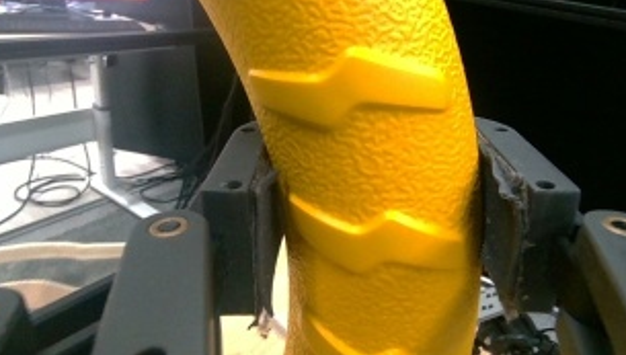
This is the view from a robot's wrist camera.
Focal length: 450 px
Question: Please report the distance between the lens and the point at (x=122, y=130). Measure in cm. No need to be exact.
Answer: About 221 centimeters from the camera.

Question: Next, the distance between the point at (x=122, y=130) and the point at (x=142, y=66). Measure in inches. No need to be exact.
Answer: Best guess: 16 inches.

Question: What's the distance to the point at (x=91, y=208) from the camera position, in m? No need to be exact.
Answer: Looks like 1.92 meters.

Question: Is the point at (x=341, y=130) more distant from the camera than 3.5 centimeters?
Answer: yes

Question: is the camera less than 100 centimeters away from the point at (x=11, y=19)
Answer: no

